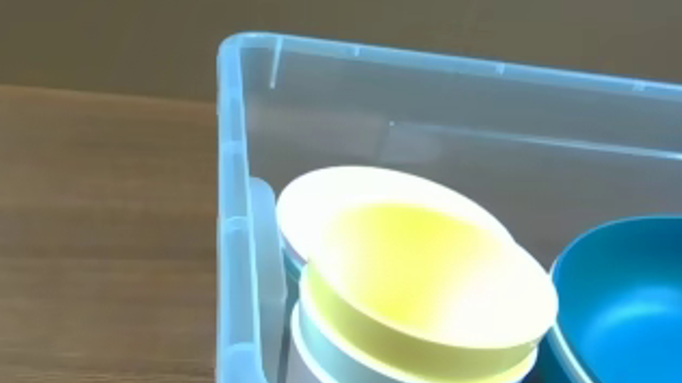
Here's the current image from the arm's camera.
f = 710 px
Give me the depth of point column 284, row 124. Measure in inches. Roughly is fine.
15 inches.
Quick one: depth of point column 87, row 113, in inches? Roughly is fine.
22 inches.
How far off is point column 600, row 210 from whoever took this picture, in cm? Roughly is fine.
45 centimeters.
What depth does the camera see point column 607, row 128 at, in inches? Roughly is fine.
17 inches.
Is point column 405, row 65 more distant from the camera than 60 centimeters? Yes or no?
No.
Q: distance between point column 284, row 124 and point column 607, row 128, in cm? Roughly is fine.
18 centimeters.
